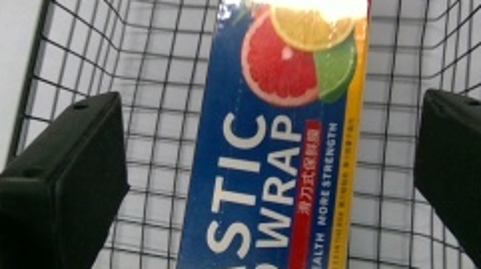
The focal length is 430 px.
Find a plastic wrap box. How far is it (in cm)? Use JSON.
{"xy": [292, 96], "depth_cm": 13.8}
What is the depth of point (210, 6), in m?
0.21
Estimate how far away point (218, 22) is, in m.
0.15
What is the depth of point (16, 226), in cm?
6.4
